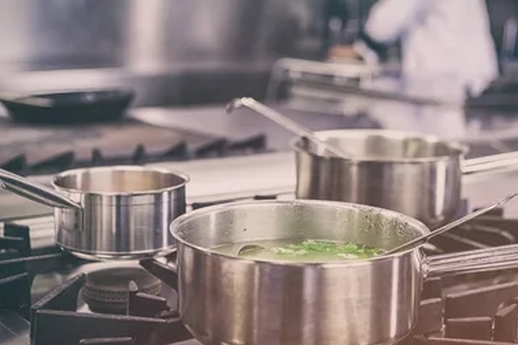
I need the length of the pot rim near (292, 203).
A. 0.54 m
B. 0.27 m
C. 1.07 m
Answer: B
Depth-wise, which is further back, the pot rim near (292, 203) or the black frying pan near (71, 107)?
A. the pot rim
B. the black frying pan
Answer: B
